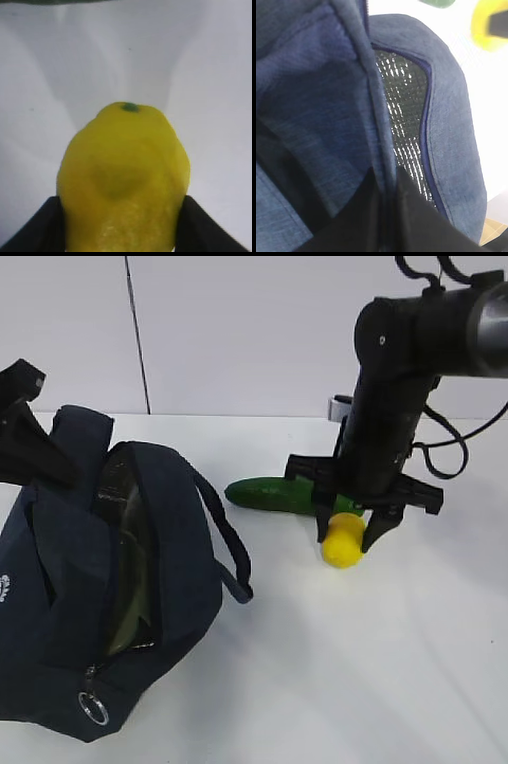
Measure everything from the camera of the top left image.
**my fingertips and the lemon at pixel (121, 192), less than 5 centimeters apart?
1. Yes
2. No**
1

